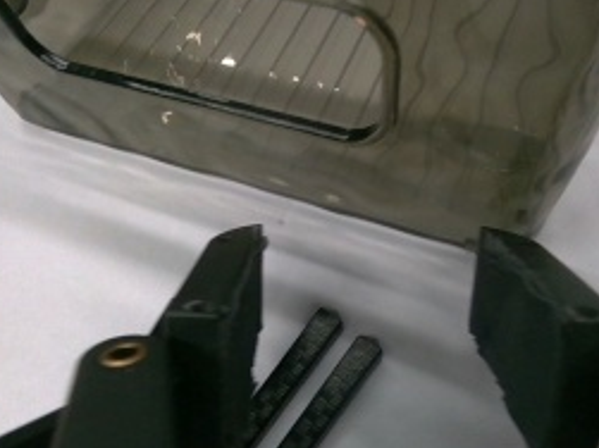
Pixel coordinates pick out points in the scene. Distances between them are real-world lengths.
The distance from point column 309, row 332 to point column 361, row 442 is 1 inch.
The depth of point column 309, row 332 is 4 inches.
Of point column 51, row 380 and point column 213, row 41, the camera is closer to point column 51, row 380.
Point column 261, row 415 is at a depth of 4 inches.
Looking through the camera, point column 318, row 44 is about 6 inches away.
